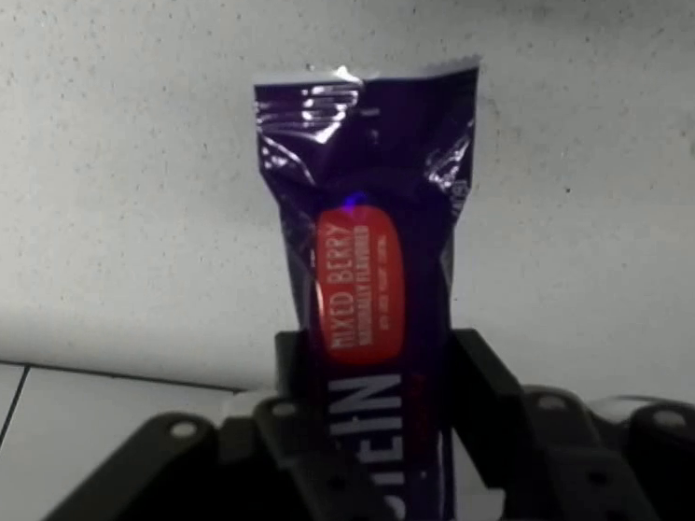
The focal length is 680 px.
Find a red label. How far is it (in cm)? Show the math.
Location: (357, 250)
Endpoints: (356, 205), (363, 364)
Apparent span = sqrt((363 - 356)**2 + (364 - 205)**2) = 159 px
Real span ~ 3.5 cm
Depth = focal length * real span / apparent span = 680 * 3.5 / 159 = 15.0 cm
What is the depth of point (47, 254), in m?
0.550
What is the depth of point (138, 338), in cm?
61.8
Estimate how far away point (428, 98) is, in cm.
14.2
